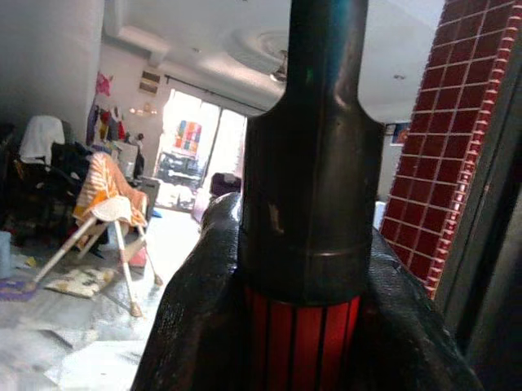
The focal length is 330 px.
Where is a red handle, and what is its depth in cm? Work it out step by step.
Pixel: (303, 341)
Edge pixels: (250, 339), (348, 346)
Span in pixels = sqrt((348 - 250)**2 + (346 - 339)**2) = 98 px
Real span ~ 1.8 cm
Distance = focal length * real span / span in pixels = 330 * 1.8 / 98 = 6.1 cm
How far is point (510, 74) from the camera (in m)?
0.63
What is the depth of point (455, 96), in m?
0.69
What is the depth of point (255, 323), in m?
0.06
